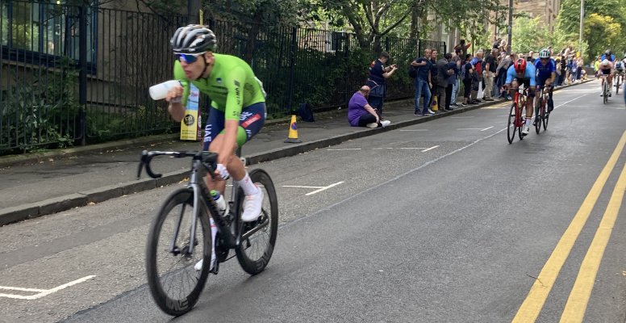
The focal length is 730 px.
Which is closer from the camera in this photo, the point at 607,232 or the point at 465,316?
the point at 465,316

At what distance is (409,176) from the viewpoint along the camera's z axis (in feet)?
36.5

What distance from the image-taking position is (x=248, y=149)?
14.2 m

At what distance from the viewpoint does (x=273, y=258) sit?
21.1 feet

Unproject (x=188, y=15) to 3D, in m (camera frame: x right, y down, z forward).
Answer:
(-2.29, -2.68, 13.46)

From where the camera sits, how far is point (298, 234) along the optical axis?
7367 millimetres

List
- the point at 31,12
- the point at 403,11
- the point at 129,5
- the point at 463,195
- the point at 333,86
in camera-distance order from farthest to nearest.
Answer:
the point at 403,11
the point at 333,86
the point at 129,5
the point at 31,12
the point at 463,195

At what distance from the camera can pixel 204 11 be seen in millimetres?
17219

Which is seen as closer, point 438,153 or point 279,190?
point 279,190

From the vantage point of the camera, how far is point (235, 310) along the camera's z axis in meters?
5.06

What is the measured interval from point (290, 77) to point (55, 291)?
14.9 m

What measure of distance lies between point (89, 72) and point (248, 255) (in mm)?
8892

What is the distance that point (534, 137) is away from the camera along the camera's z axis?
1609cm

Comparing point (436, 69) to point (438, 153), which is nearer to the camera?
point (438, 153)

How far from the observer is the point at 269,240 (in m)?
6.14

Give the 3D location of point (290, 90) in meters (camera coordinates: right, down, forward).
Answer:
(-0.61, -1.93, 20.05)

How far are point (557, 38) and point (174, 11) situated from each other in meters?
59.6

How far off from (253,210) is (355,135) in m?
12.2

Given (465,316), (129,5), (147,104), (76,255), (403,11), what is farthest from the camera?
(403,11)

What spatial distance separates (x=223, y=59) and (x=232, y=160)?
74 cm

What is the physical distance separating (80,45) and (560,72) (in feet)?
114

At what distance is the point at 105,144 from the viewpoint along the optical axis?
13.5 meters

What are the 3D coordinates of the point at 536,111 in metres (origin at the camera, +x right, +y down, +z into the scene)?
(5.02, -1.13, 16.48)
